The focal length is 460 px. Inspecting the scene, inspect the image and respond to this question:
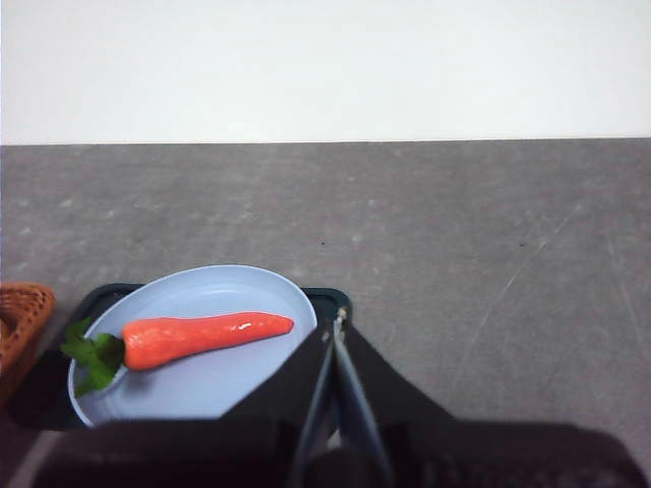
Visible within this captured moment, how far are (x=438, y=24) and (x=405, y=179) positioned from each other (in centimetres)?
22.9

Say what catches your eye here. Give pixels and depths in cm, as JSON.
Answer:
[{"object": "carrot", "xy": [203, 339], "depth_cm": 38.2}]

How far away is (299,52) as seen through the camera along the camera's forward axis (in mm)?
696

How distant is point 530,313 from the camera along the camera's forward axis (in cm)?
43.2

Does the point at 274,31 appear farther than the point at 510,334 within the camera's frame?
Yes

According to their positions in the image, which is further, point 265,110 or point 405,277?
point 265,110

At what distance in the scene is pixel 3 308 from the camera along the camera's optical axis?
0.397m

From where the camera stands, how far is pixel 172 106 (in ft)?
2.484

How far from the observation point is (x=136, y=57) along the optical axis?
716mm

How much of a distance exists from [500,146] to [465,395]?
0.486 m

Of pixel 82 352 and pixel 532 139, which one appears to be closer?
pixel 82 352

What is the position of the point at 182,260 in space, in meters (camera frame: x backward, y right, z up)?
(-0.519, -0.171, -0.021)

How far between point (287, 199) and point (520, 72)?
1.317 feet

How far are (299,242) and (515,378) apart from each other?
27.4 centimetres

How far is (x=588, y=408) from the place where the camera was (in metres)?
0.350

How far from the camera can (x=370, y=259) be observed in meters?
0.509

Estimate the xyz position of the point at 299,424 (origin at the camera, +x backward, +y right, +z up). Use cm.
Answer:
(-7.7, -0.6, -3.1)

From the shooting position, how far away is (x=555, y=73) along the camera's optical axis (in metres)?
0.689
